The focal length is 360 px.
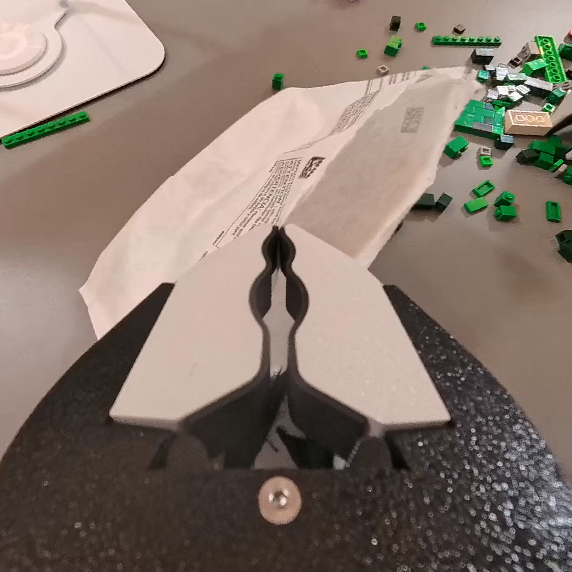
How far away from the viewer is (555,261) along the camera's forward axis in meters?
0.250

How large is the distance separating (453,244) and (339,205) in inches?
5.76

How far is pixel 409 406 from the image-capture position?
6.9 centimetres

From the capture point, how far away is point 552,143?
0.280 meters

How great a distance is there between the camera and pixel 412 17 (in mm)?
329

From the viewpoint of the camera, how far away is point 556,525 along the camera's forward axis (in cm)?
5.5

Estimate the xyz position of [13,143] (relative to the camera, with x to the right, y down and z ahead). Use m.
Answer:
(-0.206, -0.109, 0.253)

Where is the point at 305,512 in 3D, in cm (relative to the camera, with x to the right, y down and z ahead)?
(0.3, 3.0, 5.2)

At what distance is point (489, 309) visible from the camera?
0.236 meters

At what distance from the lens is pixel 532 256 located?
25.0 cm

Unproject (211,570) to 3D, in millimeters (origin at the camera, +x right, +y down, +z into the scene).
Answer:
(-9, 34, 47)

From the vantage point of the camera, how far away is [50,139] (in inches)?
10.25

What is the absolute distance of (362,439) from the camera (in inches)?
2.61
